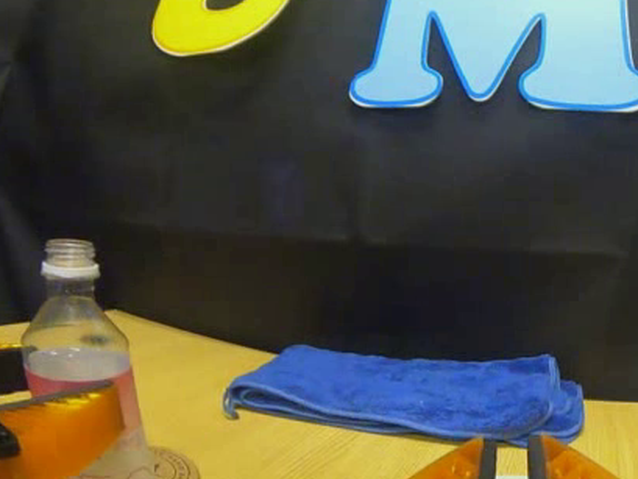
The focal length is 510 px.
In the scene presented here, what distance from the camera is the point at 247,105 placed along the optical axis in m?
0.656

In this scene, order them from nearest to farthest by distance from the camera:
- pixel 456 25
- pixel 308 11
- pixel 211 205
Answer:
1. pixel 456 25
2. pixel 308 11
3. pixel 211 205

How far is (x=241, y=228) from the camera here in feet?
2.204

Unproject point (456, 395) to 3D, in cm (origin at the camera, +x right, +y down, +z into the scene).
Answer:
(13.2, 18.4, 47.8)

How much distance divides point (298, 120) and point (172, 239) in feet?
0.899

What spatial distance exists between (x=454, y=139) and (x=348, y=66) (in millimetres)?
177

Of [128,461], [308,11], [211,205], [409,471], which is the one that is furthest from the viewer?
[211,205]

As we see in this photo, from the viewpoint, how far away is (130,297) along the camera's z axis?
77.5cm

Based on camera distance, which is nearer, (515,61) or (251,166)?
(515,61)

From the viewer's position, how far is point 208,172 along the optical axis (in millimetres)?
689

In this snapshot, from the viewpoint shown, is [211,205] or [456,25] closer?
[456,25]

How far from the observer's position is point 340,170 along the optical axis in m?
0.602

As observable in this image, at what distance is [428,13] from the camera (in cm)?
54.8

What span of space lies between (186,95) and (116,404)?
583 millimetres

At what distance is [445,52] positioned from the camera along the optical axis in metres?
0.539

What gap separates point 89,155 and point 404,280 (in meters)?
0.569

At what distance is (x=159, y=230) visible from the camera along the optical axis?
0.728m

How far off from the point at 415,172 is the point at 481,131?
9.2cm

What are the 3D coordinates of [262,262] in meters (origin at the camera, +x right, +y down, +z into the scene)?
(-0.077, 0.035, 0.669)

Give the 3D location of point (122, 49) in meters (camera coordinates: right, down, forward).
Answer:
(-0.361, -0.339, 0.741)

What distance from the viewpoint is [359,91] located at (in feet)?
1.913

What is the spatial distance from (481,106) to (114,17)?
0.673 meters

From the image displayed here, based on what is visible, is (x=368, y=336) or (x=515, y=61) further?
(x=368, y=336)
